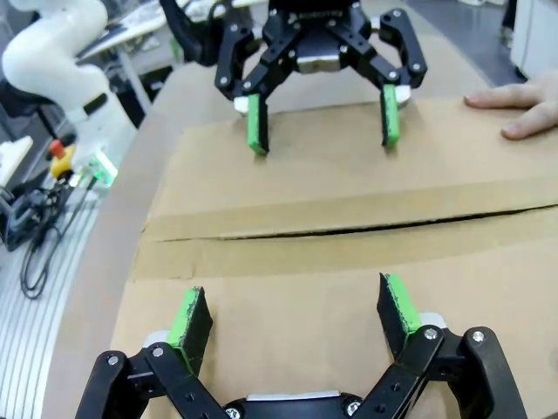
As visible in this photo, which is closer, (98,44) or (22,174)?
(98,44)

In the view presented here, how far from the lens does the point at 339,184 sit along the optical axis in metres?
0.196

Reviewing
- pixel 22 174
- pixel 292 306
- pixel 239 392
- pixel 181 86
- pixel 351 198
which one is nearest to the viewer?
pixel 239 392

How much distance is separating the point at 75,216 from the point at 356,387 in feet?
2.232

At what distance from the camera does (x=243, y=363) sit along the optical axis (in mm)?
141

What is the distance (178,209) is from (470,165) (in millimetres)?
202

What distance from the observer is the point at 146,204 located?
37.4cm

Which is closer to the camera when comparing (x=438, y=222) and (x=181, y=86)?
(x=438, y=222)

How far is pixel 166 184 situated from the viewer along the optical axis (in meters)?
0.215

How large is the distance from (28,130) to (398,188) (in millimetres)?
3254

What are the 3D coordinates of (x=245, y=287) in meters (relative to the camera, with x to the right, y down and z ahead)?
(-0.018, 0.038, 0.167)

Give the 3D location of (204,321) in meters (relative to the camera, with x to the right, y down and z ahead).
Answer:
(-0.033, 0.047, 0.133)

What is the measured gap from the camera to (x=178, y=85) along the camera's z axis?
57.3cm

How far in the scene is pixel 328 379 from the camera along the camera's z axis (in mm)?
124

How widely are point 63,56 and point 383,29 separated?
1.710 feet

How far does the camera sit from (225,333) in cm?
15.3

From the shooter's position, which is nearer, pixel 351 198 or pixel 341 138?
pixel 351 198

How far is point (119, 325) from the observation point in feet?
0.493

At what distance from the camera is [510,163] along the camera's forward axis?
0.182 metres

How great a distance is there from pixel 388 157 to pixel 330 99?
0.279 m

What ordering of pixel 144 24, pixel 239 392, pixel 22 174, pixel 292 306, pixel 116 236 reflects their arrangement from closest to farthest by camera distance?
pixel 239 392, pixel 292 306, pixel 116 236, pixel 144 24, pixel 22 174

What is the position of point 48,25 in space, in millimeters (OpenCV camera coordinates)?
(-401, -329, 369)

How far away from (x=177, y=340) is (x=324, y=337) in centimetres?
7.1
